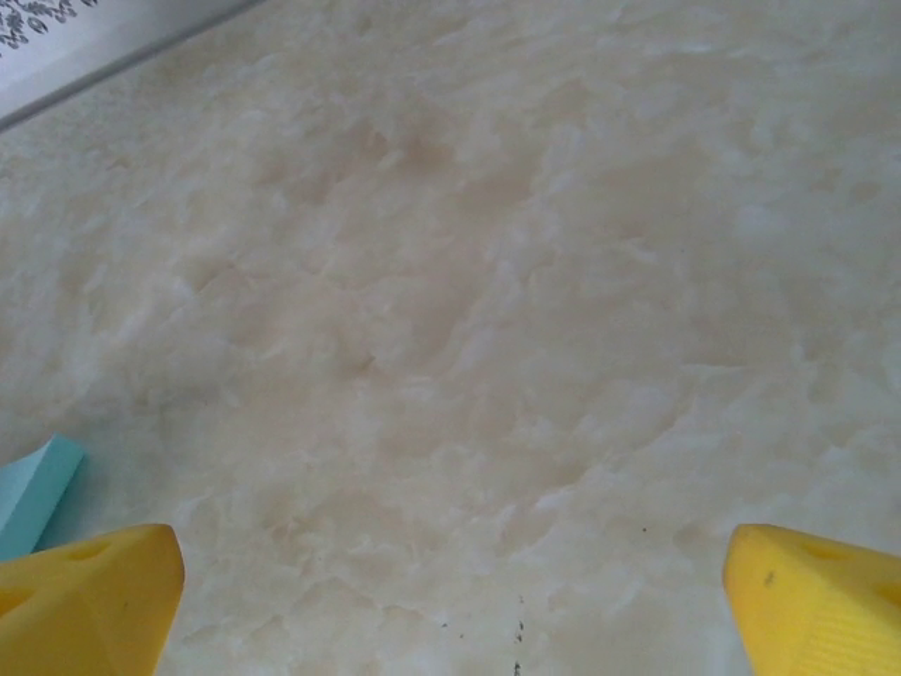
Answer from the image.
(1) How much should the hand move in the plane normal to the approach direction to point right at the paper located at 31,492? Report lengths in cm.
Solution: 23.9 cm left and 14.0 cm down
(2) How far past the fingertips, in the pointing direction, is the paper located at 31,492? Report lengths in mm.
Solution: approximately 177 mm
